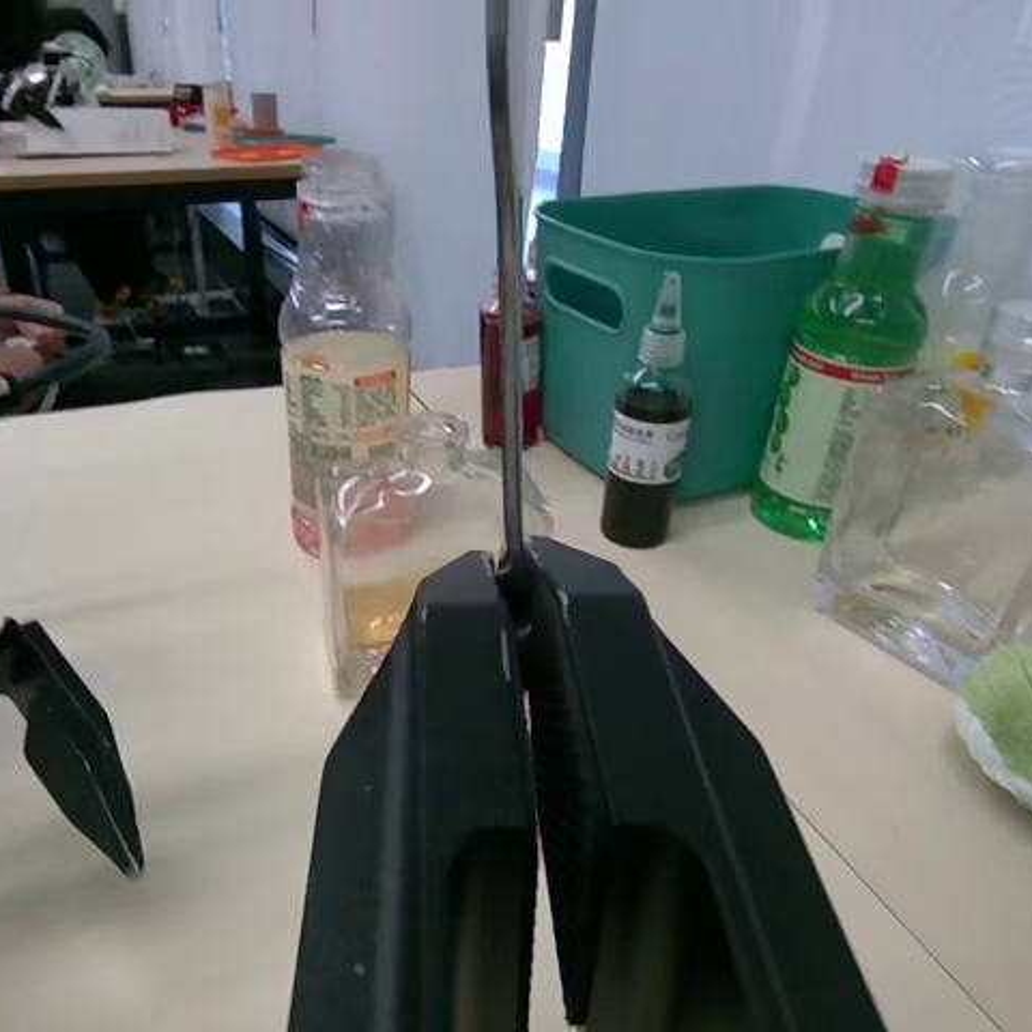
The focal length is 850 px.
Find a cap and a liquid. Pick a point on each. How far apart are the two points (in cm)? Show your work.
Cap: at (895, 181), depth ≈ 38.6 cm
Liquid: at (347, 377), depth ≈ 39.0 cm
Offset across the image ≈ 27.0 cm
Depth offset = 39.0 − 38.6 = 0.4 cm
Straight-line distance = √(offset across the image² + depth offset²) = √(27.0² + 0.4²) = 27.0 cm
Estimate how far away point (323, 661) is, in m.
0.369
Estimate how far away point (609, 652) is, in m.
0.070
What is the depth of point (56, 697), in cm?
22.4
